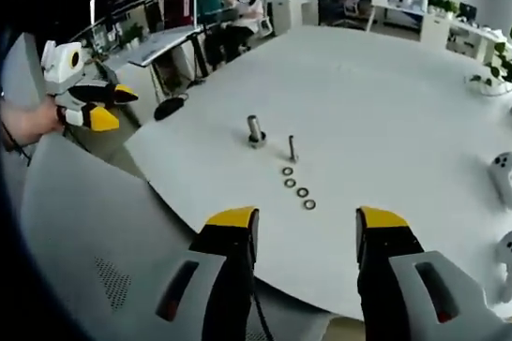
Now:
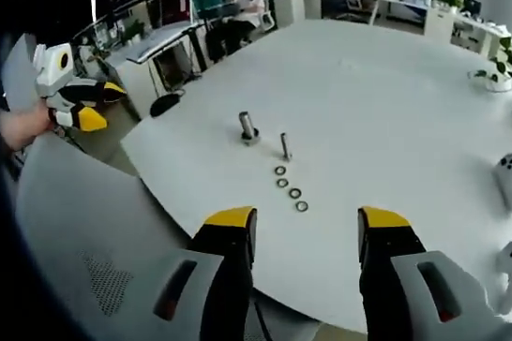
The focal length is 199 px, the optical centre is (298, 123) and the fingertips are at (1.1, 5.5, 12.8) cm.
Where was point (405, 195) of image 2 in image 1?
[405, 193]
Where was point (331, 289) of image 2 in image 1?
[336, 284]
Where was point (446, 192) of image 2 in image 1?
[444, 190]
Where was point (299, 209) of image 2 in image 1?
[307, 207]
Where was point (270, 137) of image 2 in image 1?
[276, 139]
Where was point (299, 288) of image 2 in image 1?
[307, 282]
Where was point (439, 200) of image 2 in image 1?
[437, 197]
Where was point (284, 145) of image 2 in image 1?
[291, 147]
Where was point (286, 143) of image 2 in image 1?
[293, 145]
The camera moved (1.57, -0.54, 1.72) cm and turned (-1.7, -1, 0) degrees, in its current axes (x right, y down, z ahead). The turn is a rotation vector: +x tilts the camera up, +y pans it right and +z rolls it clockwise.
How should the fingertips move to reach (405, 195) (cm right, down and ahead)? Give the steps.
Match in image 1: (405, 193)
Lens distortion: too large to triangulate
Estimated depth ≈ 25.9 cm
Right of the camera ≈ 16.5 cm
Down from the camera ≈ 11.1 cm
From the fingertips = (right, down, depth) - fingertips = (16.5, 11.1, 25.9) - (1.1, 5.5, 12.8) = (15.4, 5.6, 13.1) cm
Between the fingers? no
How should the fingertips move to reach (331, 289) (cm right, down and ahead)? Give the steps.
Match in image 1: (336, 284)
Lens distortion: too large to triangulate
Estimated depth ≈ 17.3 cm
Right of the camera ≈ 4.0 cm
Down from the camera ≈ 20.0 cm
From the fingertips = (right, down, depth) - fingertips = (4.0, 20.0, 17.3) - (1.1, 5.5, 12.8) = (2.9, 14.5, 4.5) cm
Between the fingers? no
